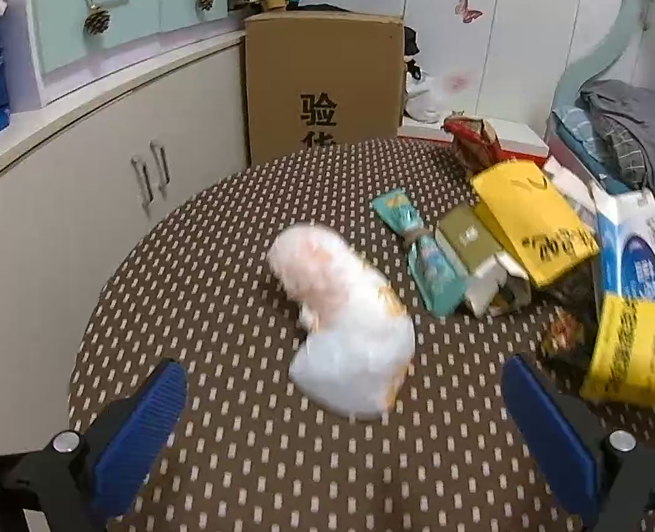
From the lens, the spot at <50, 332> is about 45 centimeters away.
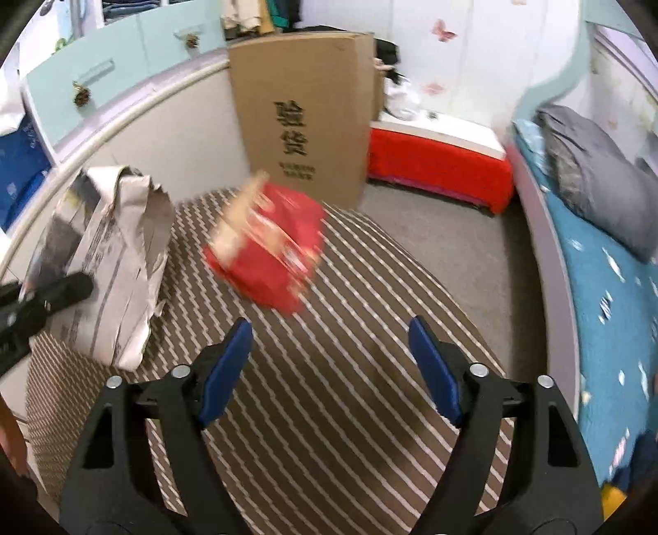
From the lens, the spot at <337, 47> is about 54 centimeters away.
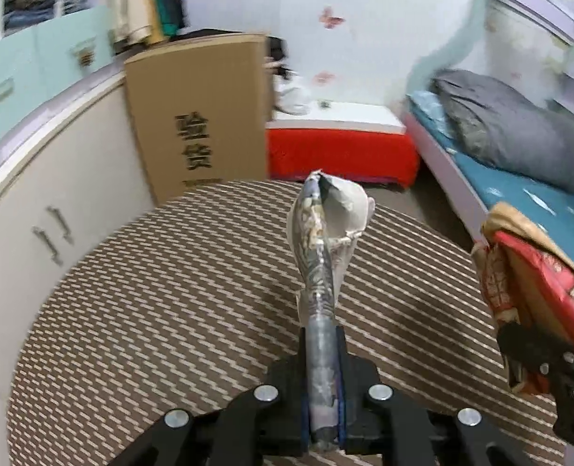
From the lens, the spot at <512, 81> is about 123 centimeters away.
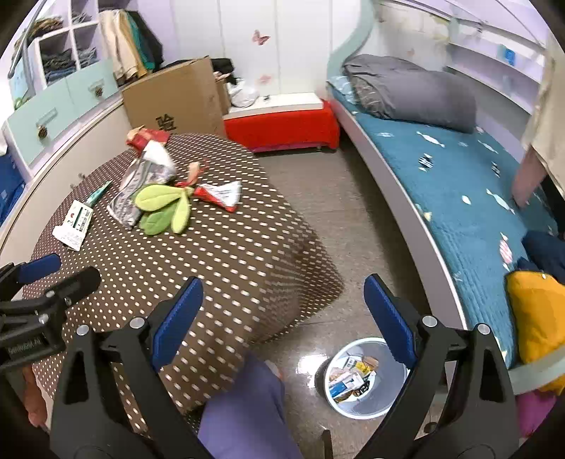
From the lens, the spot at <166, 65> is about 106 centimeters away.
